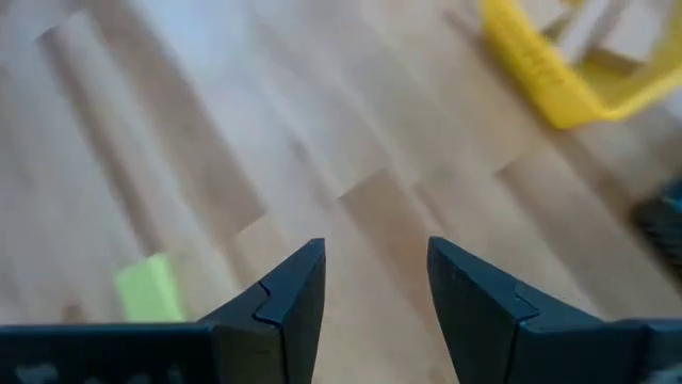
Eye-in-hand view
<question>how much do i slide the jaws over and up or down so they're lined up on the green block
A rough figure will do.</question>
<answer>left by 13 cm and down by 8 cm</answer>
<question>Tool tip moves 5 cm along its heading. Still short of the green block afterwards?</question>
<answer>yes</answer>
